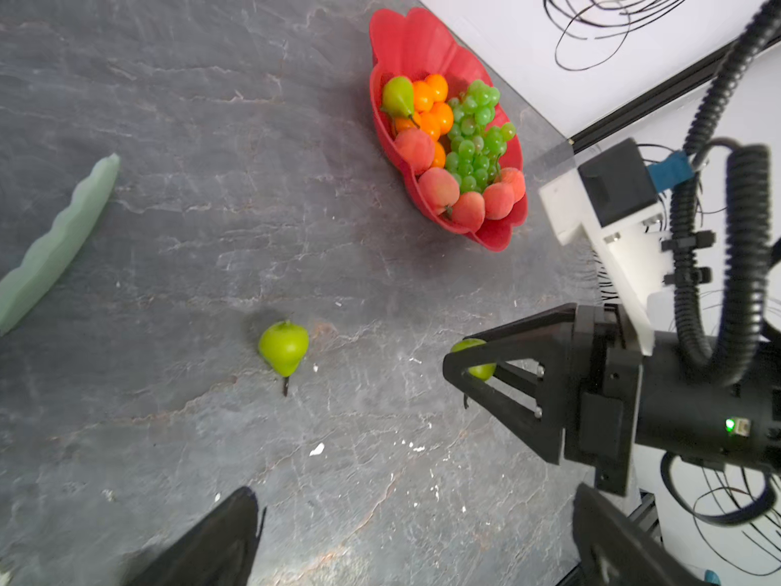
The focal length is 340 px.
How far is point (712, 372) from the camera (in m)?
0.126
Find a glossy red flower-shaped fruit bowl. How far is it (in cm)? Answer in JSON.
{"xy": [418, 49], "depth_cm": 37.2}
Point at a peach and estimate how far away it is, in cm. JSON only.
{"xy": [438, 186], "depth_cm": 33.3}
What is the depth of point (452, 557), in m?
0.305
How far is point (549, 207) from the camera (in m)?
0.174
